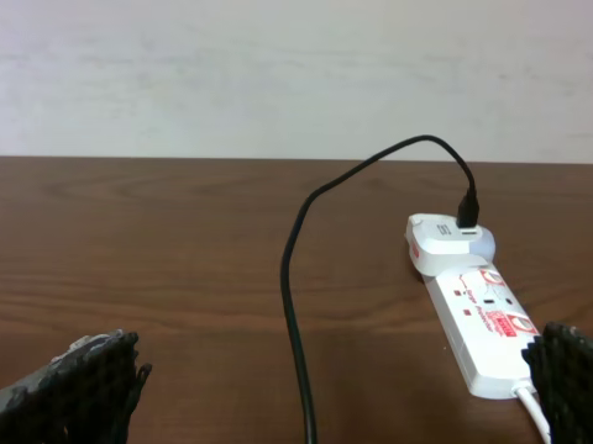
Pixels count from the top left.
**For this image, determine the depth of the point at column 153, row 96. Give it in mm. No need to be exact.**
571 mm

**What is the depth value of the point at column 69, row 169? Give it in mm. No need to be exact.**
593 mm

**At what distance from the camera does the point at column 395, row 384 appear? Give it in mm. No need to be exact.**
276 mm

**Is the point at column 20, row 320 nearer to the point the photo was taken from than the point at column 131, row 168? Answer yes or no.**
yes

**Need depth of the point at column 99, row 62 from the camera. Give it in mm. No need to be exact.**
548 mm

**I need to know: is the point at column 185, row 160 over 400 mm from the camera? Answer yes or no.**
yes

